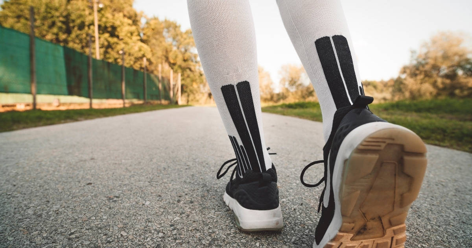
What distance is there between the black sneaker located at (253, 199) and the rubber outsole located at (254, 217)?
approximately 2.5 cm
